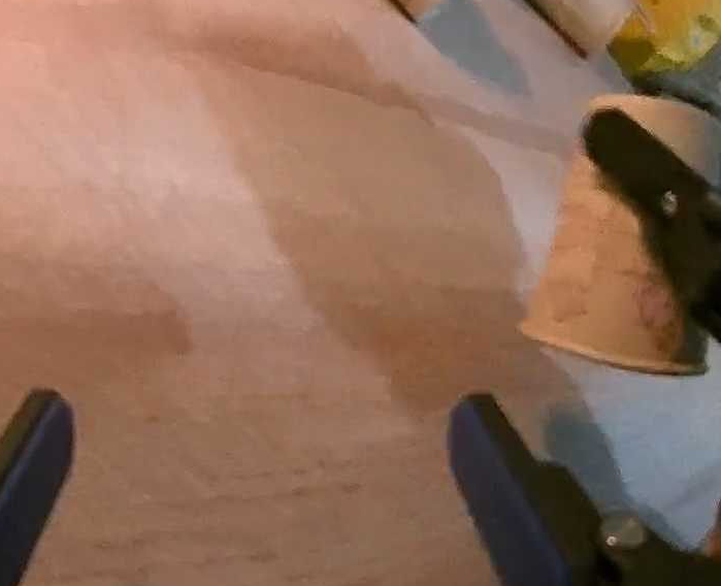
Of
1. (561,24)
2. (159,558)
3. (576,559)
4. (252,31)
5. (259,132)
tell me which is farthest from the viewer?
(561,24)

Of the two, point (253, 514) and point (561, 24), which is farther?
point (561, 24)

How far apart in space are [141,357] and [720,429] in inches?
14.37

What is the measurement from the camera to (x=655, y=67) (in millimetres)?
545

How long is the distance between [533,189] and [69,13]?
245 millimetres

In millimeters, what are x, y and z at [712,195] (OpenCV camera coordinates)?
(91, -23, 143)

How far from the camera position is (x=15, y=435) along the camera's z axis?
8.9cm

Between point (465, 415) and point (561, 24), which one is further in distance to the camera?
point (561, 24)

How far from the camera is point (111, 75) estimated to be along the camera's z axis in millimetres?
194

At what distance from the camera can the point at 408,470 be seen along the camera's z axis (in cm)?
20.0

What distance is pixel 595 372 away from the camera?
29.3 cm

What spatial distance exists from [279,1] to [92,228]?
0.537 feet

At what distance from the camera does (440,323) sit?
24.0 cm

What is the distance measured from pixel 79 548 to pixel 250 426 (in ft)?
0.195

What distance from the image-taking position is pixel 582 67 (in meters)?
0.485

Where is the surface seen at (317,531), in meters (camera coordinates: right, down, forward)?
(-0.010, 0.068, 0.171)

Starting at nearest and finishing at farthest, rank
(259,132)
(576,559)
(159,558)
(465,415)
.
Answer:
1. (576,559)
2. (465,415)
3. (159,558)
4. (259,132)

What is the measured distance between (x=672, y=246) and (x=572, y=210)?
0.131ft

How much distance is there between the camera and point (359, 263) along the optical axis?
227 mm

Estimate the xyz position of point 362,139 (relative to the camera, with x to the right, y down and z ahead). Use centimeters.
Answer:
(0.2, -6.4, 26.1)

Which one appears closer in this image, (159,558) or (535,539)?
(535,539)

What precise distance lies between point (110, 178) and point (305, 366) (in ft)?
0.271

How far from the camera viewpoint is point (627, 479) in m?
0.274
